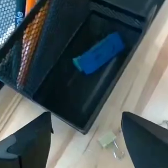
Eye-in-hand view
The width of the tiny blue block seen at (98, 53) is 0.9 inches.
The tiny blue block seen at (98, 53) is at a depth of 7.0 inches.
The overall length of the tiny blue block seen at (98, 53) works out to 2.2 inches.
